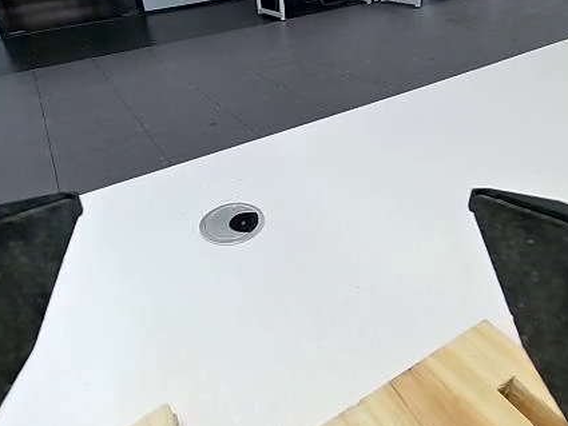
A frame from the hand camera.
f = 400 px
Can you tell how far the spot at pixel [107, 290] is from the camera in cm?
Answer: Depth: 31.9 cm.
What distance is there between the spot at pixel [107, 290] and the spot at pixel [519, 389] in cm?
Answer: Looks like 27.9 cm.
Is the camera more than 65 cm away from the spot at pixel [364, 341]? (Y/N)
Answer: N
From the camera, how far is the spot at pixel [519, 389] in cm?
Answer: It's roughly 20.6 cm from the lens.
